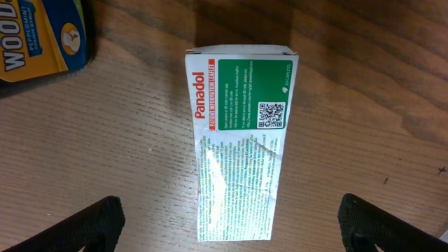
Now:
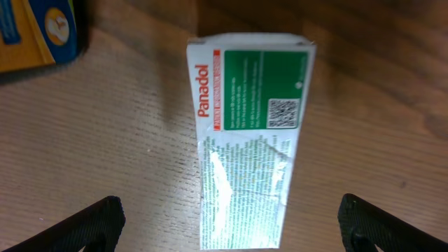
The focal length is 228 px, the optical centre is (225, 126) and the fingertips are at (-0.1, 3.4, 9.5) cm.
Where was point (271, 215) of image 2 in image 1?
[262, 208]
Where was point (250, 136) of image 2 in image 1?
[242, 135]
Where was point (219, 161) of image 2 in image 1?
[215, 158]
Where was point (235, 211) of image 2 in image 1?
[229, 204]
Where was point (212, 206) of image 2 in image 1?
[208, 200]
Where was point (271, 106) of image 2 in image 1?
[261, 108]
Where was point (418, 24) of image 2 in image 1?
[393, 35]
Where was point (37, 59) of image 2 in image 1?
[53, 68]
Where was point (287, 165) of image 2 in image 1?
[276, 162]
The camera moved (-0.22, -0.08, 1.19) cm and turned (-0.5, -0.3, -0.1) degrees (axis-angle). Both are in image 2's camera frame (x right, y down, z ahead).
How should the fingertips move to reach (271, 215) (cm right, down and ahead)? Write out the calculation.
Same point in image 1: (262, 208)
Lens distortion: small
Corrected for the turn = (262, 208) rotated by (0.5, 0.3, 0.1) degrees = (263, 206)
Disparity in y = 206 − 215 = -9 px, too small to triangulate
Depth by eye ≈ 12.6 cm
Right of the camera = (x − centre x) × depth ÷ focal length = (271 − 225) × 12.6 ÷ 228 = 2.5 cm
Down from the camera = (y − centre y) × depth ÷ focal length = (215 − 126) × 12.6 ÷ 228 = 4.9 cm
From the fingertips = (right, down, depth) − fingertips = (2.5, 4.9, 12.6) − (-0.1, 3.4, 9.5) = (2.6, 1.5, 3.1) cm
Is that point where the fingertips would close? no
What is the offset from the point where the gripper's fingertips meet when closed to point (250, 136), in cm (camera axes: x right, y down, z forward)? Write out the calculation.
Same point in image 1: (242, 135)
Lens distortion: small
Corrected for the turn = (242, 135) rotated by (0.5, 0.3, 0.1) degrees = (243, 133)
Disparity in x = 243 − 250 = -7 px, too small to triangulate
Depth by eye ≈ 10.4 cm
Right of the camera = (x − centre x) × depth ÷ focal length = (250 − 225) × 10.4 ÷ 228 = 1.1 cm
Down from the camera = (y − centre y) × depth ÷ focal length = (136 − 126) × 10.4 ÷ 228 = 0.5 cm
From the fingertips = (right, down, depth) − fingertips = (1.1, 0.5, 10.4) − (-0.1, 3.4, 9.5) = (1.2, -2.9, 0.9) cm
Is that point where the fingertips would close? no
